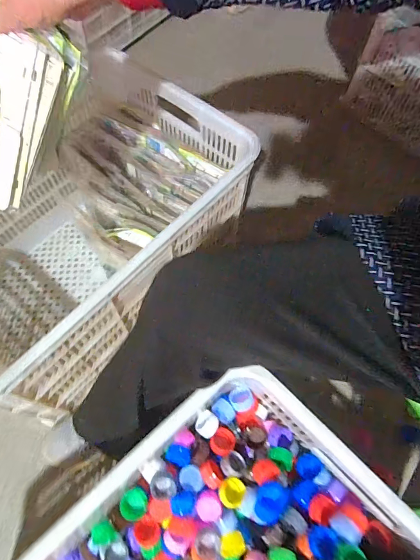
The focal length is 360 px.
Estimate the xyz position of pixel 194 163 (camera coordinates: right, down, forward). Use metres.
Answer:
(-0.036, -0.235, 0.745)

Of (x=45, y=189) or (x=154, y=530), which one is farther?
(x=45, y=189)

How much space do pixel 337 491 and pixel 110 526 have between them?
0.298m

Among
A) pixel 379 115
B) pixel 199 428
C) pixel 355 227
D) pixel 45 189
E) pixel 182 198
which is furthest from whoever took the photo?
pixel 379 115

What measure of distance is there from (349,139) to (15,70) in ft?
2.928

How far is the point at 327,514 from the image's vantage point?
0.437 metres

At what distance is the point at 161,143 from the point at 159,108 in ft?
0.218

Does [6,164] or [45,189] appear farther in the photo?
[45,189]

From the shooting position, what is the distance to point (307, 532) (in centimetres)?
42.7

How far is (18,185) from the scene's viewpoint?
454 millimetres

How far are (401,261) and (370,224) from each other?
60mm

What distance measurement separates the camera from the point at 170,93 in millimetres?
683

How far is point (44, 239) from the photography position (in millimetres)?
852

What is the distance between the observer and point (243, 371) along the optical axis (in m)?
0.436

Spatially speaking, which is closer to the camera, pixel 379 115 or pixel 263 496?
pixel 263 496

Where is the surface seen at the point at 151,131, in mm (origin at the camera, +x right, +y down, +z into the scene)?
(-127, -309, 762)

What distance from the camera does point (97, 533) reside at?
17.44 inches

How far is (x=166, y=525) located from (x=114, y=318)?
0.308 metres

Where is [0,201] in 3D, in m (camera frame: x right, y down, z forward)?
(-0.274, -0.099, 0.451)

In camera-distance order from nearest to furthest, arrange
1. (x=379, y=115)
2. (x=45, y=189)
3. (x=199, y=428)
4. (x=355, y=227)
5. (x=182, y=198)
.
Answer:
(x=355, y=227) < (x=199, y=428) < (x=182, y=198) < (x=45, y=189) < (x=379, y=115)

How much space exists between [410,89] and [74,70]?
86.4 cm

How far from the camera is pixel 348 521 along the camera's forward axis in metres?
0.429

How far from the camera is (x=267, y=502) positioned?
44.8 centimetres
